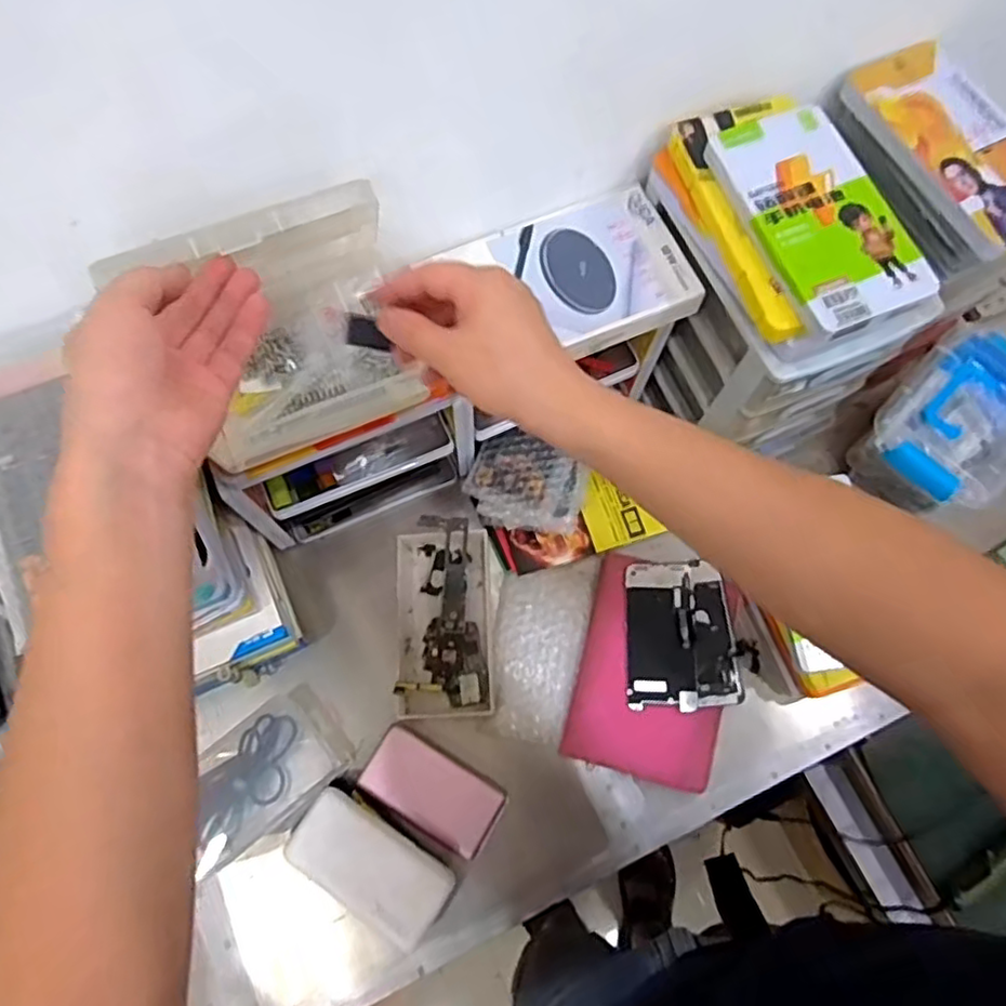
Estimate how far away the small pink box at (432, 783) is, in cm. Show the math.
Edges: (374, 753), (491, 830)
Actual size ≈ 13.1 cm
Size in the image = sqrt((491 - 374)^2 + (830 - 753)^2) = 140 px
Focal length ≈ 700 px
Distance from the camera = focal length * actual size / size in the image = 700 * 13.1 / 140 = 65.5 cm
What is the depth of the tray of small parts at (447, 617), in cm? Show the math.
Edges: (450, 517), (446, 717)
Actual size ≈ 19.8 cm
Size in the image = sqrt((450 - 446)^2 + (717 - 517)^2) = 200 px
Distance from the camera = focal length * actual size / size in the image = 700 * 19.8 / 200 = 69.3 cm
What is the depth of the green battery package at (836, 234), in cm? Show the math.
Edges: (748, 118), (881, 316)
Actual size ≈ 17.2 cm
Size in the image = sqrt((881 - 748)^2 + (316 - 118)^2) = 239 px
Distance from the camera = focal length * actual size / size in the image = 700 * 17.2 / 239 = 50.4 cm
